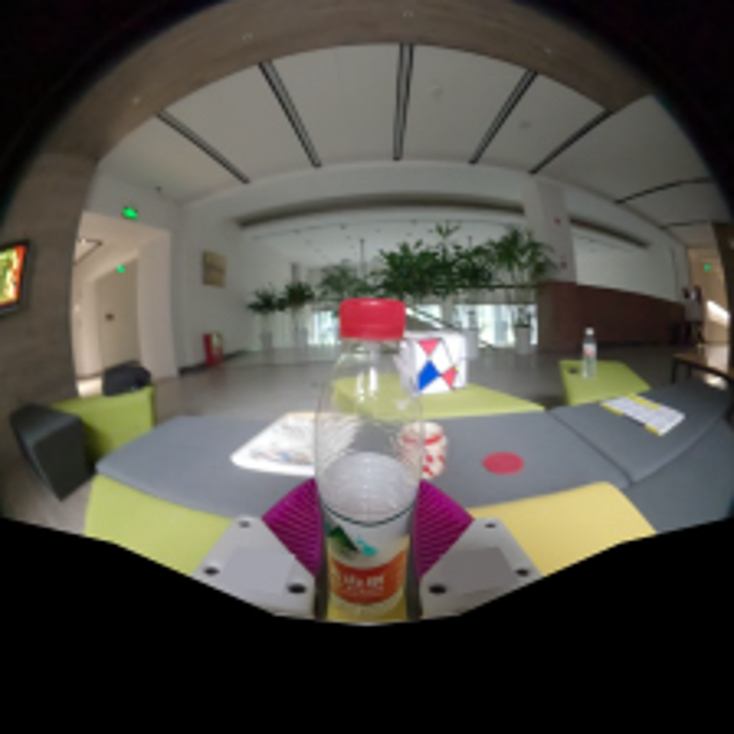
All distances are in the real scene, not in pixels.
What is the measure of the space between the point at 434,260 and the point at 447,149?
175.3 cm

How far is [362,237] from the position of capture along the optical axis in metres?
7.18

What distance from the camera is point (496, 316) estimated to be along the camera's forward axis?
213.09 inches

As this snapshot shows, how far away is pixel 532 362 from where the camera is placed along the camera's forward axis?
130.95 inches

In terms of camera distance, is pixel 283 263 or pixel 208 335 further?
pixel 283 263

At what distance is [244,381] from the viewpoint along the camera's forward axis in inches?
134.45

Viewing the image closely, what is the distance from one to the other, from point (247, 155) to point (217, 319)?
10.952ft

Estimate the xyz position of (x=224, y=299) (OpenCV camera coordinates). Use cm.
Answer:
(-299.7, -139.0, 537.8)

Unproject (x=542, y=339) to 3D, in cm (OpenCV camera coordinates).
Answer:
(295.6, -45.6, 418.6)

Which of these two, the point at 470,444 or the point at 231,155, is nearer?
the point at 470,444

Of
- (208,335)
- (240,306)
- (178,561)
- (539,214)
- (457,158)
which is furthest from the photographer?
(240,306)

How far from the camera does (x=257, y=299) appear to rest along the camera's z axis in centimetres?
674.2

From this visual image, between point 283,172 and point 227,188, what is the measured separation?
102.5cm

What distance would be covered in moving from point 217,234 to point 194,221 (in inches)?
31.73

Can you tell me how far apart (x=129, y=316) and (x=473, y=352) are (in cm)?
660.8

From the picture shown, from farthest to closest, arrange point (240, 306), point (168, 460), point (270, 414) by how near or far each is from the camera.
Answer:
1. point (240, 306)
2. point (270, 414)
3. point (168, 460)

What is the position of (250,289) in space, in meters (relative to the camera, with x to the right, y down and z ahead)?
(-2.829, -1.846, 6.391)

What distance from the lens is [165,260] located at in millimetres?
3641

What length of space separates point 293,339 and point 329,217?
309.3 centimetres

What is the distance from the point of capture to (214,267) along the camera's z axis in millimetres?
4899

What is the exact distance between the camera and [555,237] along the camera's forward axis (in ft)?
11.69

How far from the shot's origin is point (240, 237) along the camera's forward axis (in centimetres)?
576.1
